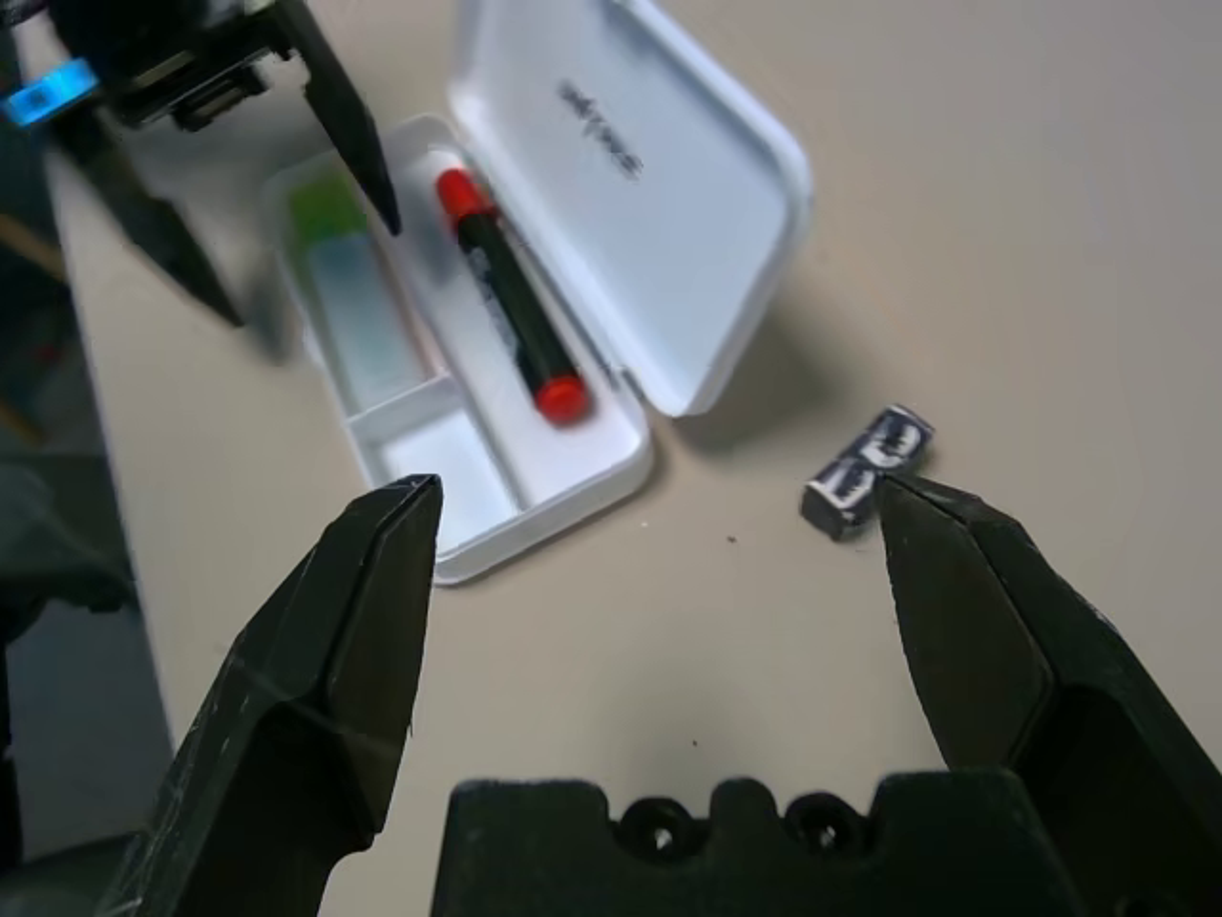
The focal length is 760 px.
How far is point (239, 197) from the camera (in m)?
0.318
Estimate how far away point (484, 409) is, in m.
0.247
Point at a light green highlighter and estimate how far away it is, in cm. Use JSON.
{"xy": [371, 352], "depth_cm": 26.2}
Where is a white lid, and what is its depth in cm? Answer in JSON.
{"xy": [652, 182], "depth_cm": 21.8}
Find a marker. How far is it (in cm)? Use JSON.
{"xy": [545, 363], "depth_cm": 23.8}
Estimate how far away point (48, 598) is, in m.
0.443
